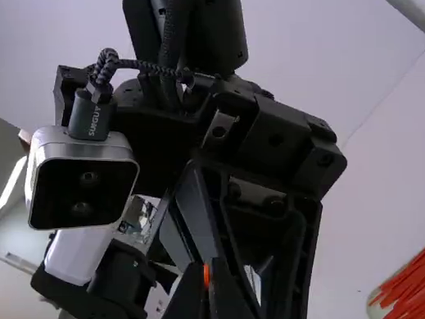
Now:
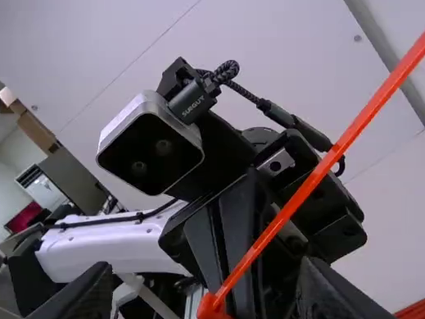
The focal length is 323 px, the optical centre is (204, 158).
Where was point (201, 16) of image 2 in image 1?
hidden
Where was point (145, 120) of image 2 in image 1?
moved
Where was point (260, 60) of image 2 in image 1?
hidden
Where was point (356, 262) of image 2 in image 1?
[390, 195]
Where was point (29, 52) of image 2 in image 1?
[22, 86]
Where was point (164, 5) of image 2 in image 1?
hidden
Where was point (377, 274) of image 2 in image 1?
[414, 200]
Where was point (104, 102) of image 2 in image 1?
hidden
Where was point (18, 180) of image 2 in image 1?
hidden
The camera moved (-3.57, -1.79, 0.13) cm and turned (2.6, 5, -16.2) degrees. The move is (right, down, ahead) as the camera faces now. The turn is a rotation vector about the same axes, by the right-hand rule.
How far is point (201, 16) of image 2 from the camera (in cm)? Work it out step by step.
Match in image 1: hidden, so can't triangulate
Depth ≈ 74.1 cm
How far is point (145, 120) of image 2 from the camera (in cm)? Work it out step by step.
Match in image 1: it moved, so can't triangulate
Depth ≈ 14.5 cm
